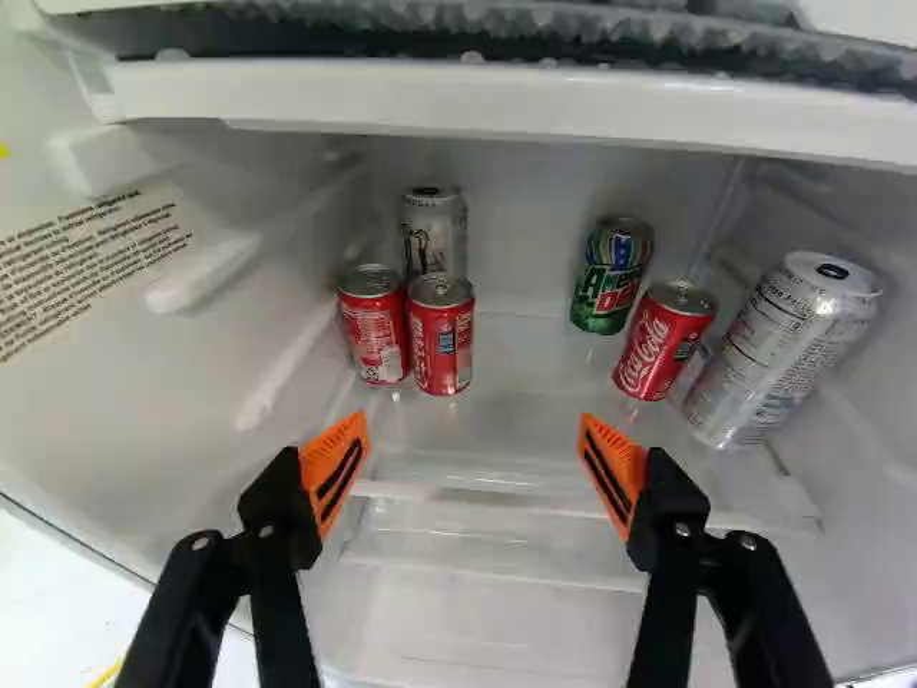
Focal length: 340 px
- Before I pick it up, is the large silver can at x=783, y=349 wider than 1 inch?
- Yes
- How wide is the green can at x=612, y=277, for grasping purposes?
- 2.5 inches
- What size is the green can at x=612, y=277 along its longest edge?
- 4.9 inches
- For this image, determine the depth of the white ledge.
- 4.1 inches
